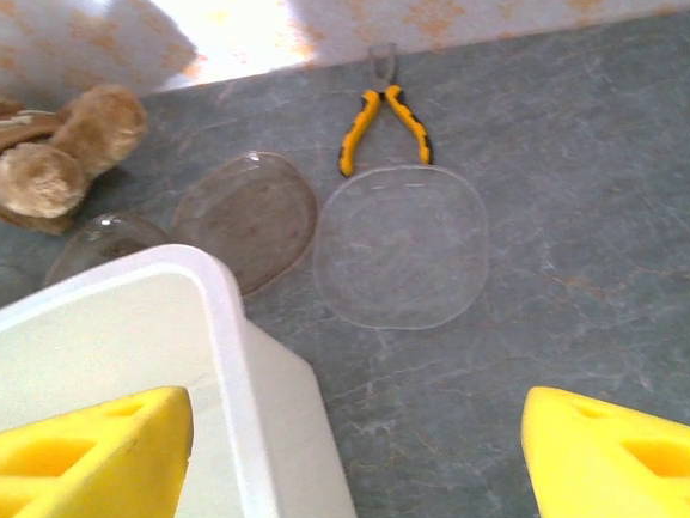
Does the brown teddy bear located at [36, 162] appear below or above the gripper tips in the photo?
Above.
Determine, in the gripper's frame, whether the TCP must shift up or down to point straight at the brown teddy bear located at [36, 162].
Down.
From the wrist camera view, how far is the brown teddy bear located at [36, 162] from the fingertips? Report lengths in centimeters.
Around 41.6 centimeters.
